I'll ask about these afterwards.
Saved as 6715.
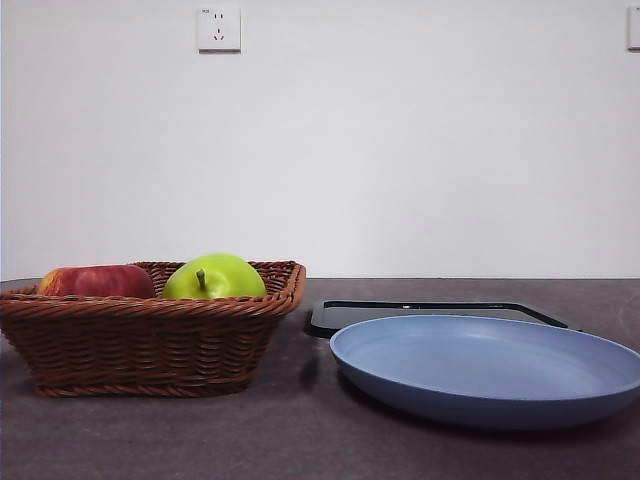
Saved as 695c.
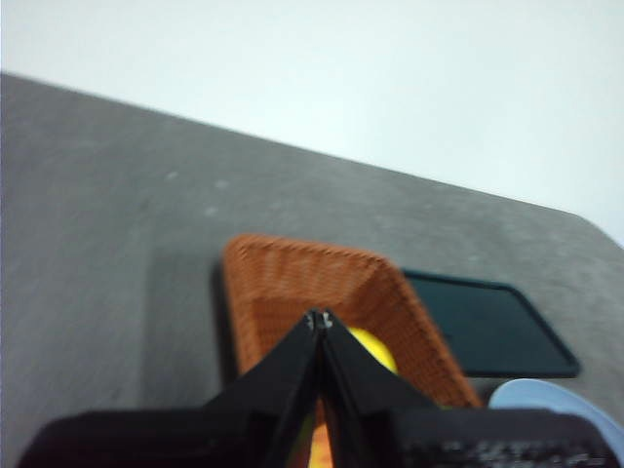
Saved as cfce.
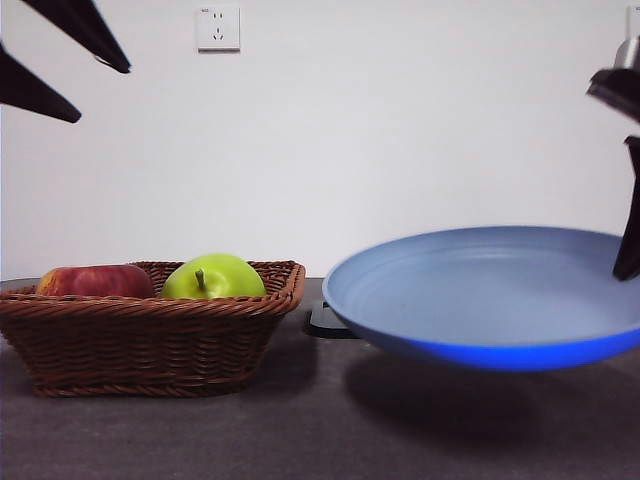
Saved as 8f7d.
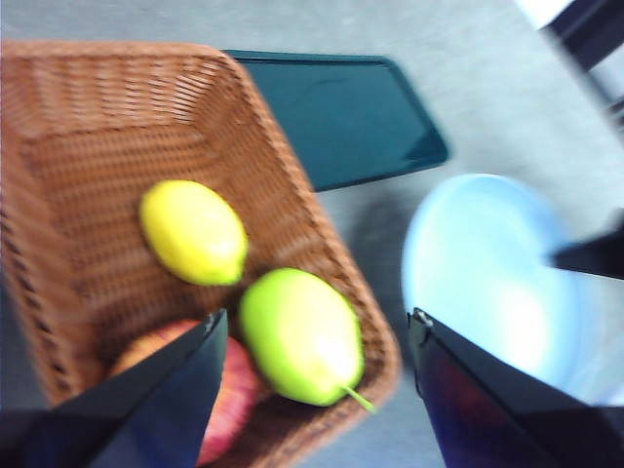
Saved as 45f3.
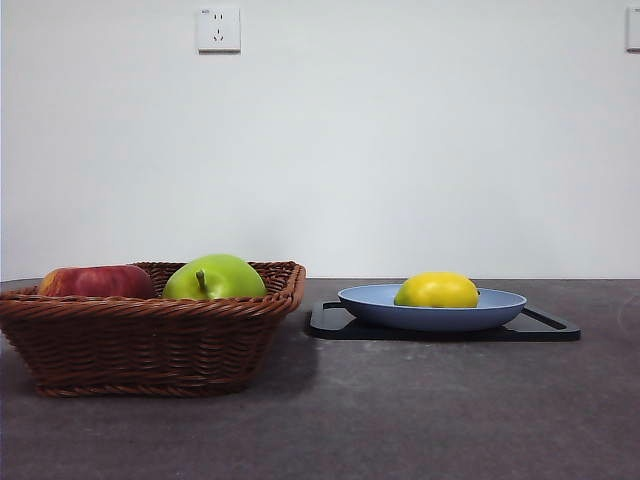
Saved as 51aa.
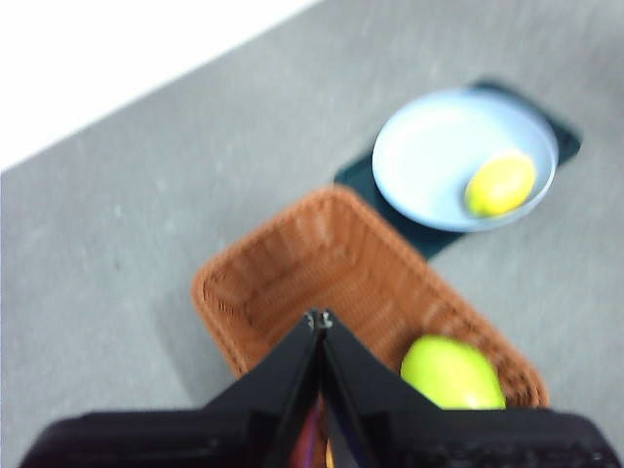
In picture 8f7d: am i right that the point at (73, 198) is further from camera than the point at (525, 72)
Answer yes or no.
no

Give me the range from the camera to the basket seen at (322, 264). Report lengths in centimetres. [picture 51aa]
49.6cm

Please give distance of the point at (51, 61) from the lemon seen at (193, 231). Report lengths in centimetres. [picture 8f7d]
14.6cm

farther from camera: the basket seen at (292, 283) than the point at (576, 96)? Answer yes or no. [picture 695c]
no

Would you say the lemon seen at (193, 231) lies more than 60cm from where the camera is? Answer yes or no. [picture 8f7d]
no

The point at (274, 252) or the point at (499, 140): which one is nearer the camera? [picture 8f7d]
the point at (274, 252)

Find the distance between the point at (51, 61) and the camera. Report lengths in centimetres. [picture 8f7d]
28.8cm

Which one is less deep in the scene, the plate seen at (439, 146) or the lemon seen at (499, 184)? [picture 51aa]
the lemon

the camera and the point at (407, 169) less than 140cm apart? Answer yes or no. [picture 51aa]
yes

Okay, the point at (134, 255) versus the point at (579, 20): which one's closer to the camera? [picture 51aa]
the point at (134, 255)

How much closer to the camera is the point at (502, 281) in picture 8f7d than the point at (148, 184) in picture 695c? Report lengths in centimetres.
11.8cm

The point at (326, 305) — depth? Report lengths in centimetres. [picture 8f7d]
27.3cm

